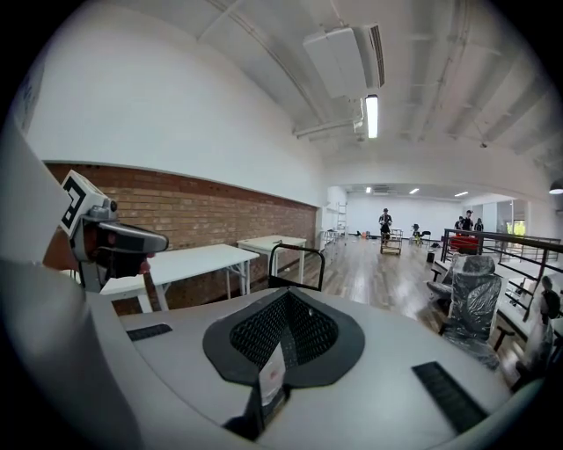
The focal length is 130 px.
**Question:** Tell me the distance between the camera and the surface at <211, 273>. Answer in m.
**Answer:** 1.31 metres

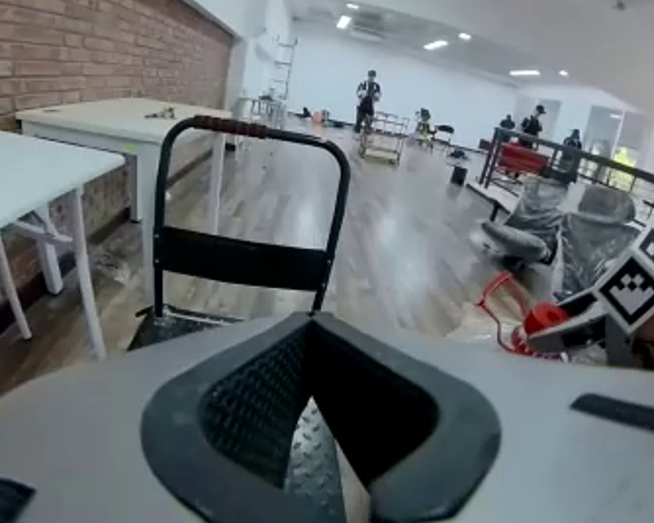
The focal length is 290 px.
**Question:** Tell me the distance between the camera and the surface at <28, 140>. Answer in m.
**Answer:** 0.46 metres

